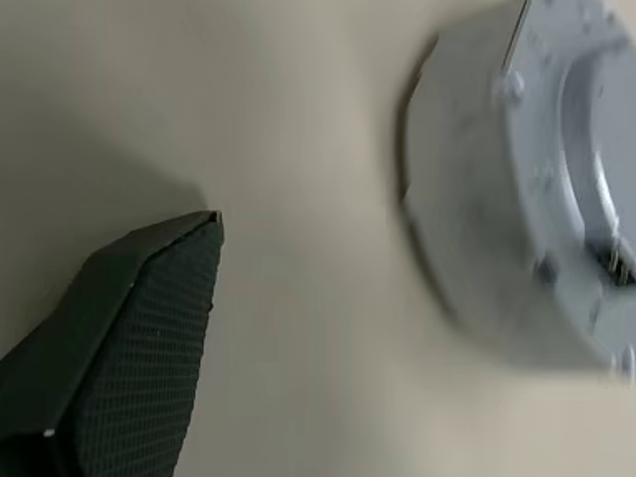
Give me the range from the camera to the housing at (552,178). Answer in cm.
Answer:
Around 11.4 centimeters
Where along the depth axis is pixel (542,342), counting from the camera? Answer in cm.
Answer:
Around 12.0 centimeters
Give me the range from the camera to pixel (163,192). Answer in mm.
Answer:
Around 96 millimeters
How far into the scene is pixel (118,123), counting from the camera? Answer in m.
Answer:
Around 0.092 meters
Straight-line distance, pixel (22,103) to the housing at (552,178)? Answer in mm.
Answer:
Around 85 millimeters
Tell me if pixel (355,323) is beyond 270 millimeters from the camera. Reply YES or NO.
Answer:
NO
